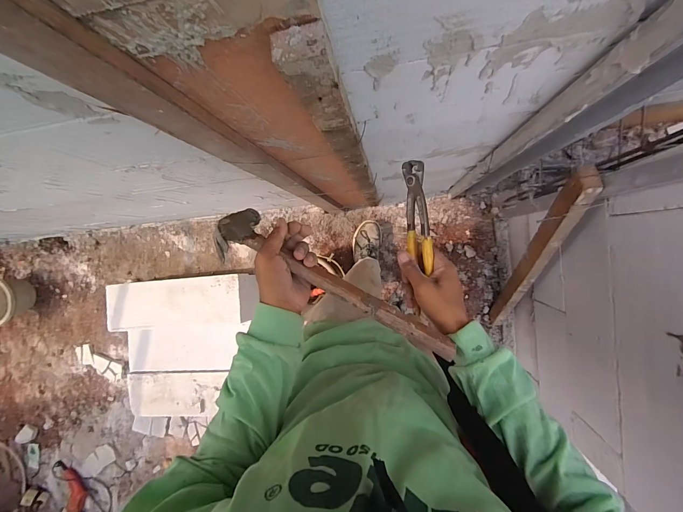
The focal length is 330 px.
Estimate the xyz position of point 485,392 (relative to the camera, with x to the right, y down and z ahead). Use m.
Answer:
(0.169, 0.161, 0.385)

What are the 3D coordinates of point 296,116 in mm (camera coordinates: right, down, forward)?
(-58, -180, 421)

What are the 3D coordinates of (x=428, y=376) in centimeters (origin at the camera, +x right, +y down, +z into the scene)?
(13.9, 19.3, 52.2)

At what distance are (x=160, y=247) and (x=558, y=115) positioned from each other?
5.210 feet

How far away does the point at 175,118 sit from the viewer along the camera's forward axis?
0.351 meters

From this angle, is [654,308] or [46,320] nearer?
[654,308]

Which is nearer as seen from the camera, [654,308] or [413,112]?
[413,112]

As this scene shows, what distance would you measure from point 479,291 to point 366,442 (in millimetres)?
1199

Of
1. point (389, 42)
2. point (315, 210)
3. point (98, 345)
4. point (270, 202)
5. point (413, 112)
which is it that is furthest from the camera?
point (98, 345)

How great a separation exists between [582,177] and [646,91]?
0.903ft

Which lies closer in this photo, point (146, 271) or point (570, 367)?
point (570, 367)

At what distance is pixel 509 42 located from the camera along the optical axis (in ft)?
1.019

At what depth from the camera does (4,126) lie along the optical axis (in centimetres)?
43.4

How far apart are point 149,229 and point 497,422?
5.228 feet

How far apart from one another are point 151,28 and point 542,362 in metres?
1.247

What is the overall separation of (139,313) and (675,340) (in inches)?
63.94

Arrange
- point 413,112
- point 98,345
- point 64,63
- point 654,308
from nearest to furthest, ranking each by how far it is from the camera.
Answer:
point 64,63
point 413,112
point 654,308
point 98,345

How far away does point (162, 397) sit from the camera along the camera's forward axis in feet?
4.677

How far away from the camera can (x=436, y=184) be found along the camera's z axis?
1311 millimetres

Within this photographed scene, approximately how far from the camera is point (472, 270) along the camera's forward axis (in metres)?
1.340

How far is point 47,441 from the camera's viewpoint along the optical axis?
1.656 m

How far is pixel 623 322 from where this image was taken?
2.146 ft

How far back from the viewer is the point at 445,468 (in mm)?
286
